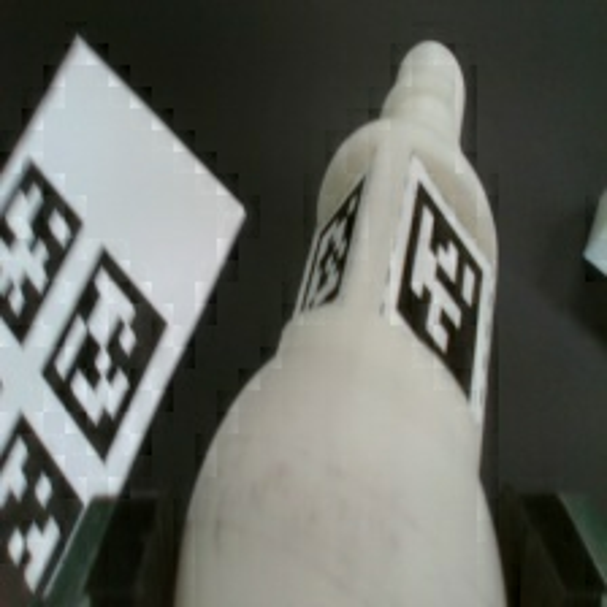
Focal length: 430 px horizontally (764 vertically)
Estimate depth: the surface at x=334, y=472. The surface at x=334, y=472 sits about 2.4 inches away.
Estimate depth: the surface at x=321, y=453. The surface at x=321, y=453 sits about 2.4 inches away.
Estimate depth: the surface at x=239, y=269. The surface at x=239, y=269 sits about 8.8 inches away.
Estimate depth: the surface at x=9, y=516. The surface at x=9, y=516 sits about 8.2 inches away.
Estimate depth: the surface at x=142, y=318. The surface at x=142, y=318 sits about 8.7 inches away.
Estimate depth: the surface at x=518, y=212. The surface at x=518, y=212 sits about 8.3 inches away.
